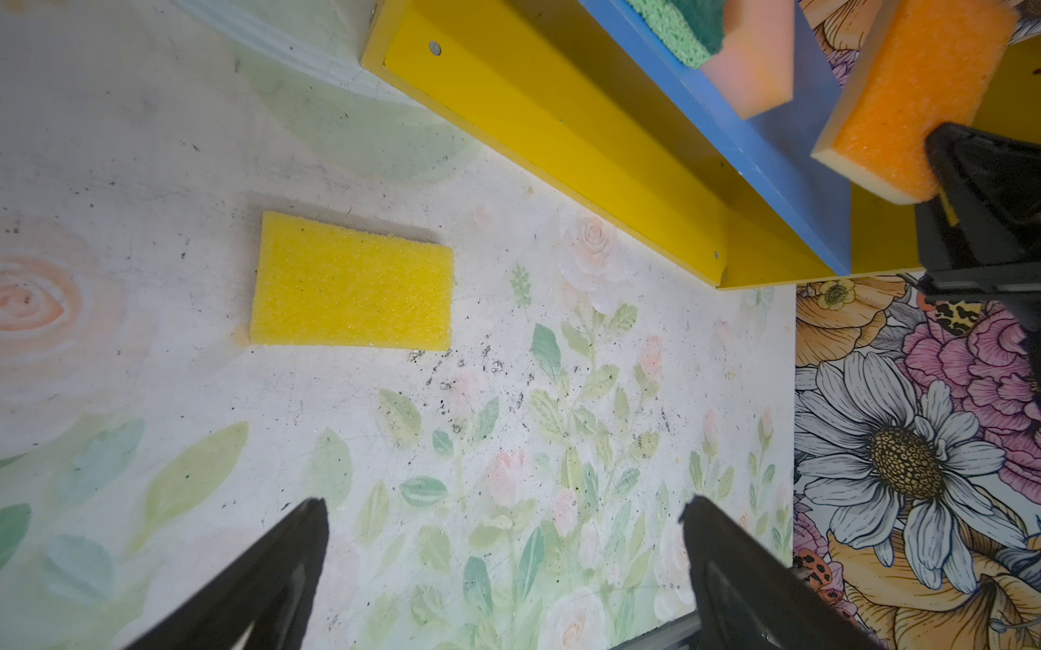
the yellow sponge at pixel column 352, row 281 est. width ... 7 cm
